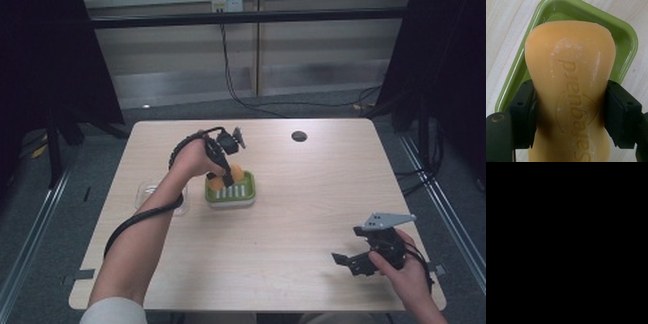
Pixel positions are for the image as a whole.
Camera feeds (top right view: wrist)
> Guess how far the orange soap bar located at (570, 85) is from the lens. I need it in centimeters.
~7.9 centimeters
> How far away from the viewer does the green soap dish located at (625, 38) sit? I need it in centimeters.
~14.1 centimeters
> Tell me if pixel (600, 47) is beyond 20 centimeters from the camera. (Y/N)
N
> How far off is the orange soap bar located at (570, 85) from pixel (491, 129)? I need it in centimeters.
~4.1 centimeters
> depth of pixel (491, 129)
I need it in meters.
~0.060 meters
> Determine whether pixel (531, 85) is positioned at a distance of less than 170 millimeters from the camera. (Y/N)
Y
